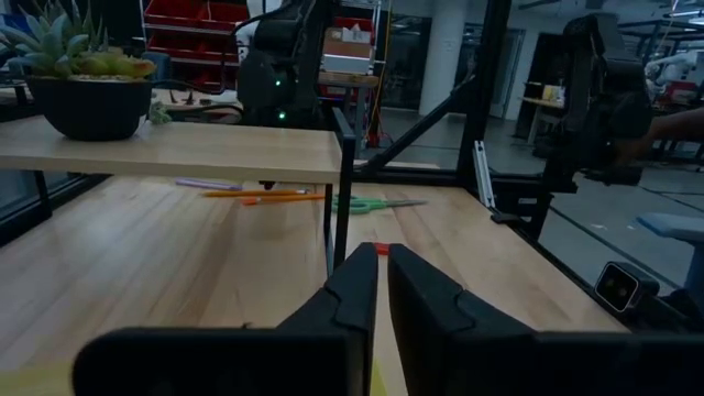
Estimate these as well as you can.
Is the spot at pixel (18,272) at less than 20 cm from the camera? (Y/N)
N
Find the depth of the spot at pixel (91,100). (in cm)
roughly 32.0 cm
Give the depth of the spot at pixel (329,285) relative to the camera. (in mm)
roughly 76 mm
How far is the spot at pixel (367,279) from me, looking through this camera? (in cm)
roughly 7.9 cm
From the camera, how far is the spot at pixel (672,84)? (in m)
roughly 4.116 m
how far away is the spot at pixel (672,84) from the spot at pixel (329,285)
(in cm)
roughly 566.6 cm
